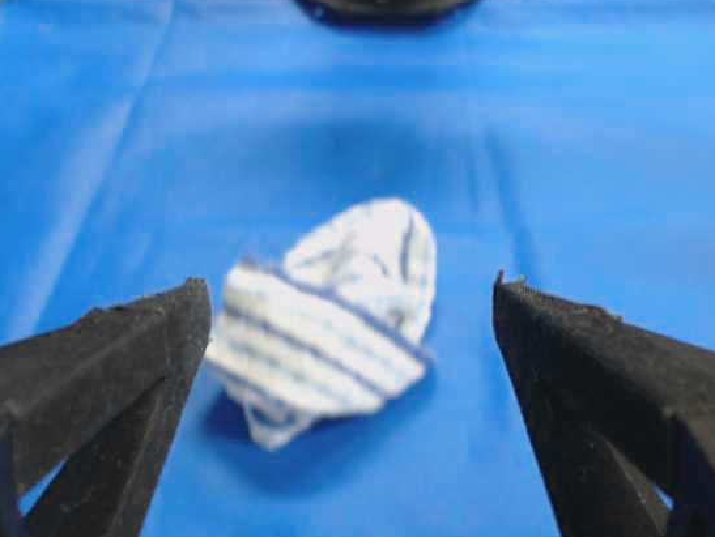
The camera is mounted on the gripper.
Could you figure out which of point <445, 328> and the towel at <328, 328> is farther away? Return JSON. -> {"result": "point <445, 328>"}
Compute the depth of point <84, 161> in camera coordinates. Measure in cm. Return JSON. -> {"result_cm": 59.7}
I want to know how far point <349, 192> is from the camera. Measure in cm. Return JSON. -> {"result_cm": 56.7}
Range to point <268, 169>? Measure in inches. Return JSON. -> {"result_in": 23.2}
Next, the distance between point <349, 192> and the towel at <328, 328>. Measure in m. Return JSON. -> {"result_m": 0.185}
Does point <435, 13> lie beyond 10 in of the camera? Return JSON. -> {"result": true}
